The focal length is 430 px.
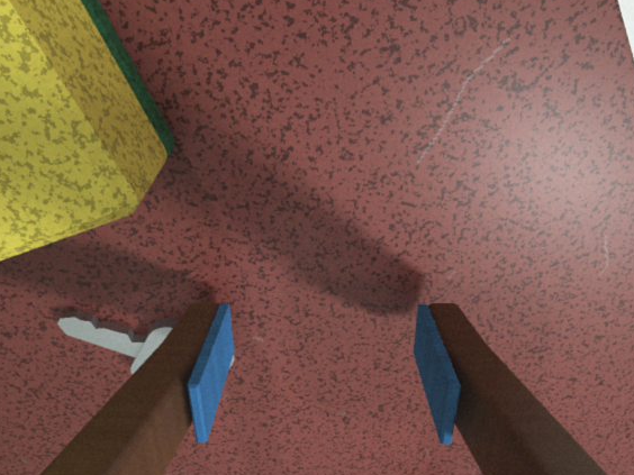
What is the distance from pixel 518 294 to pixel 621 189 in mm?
36

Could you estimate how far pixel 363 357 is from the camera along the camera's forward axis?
128 millimetres

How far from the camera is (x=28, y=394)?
0.419 feet

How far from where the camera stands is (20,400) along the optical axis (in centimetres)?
12.9

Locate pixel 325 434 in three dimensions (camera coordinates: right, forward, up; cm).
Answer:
(0.3, 14.8, -6.8)

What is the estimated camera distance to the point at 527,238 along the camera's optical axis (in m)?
0.108

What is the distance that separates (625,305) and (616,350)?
0.064ft

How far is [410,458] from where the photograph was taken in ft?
0.522

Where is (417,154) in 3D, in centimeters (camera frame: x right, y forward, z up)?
(2.2, 9.4, 1.8)

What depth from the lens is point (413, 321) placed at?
12.1cm

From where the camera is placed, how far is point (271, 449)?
0.151 m

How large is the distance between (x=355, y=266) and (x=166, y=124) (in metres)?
0.056

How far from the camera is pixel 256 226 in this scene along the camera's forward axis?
0.101m

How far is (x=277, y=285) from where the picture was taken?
11.1 cm

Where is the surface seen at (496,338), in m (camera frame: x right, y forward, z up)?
(0.054, 0.127, -0.030)
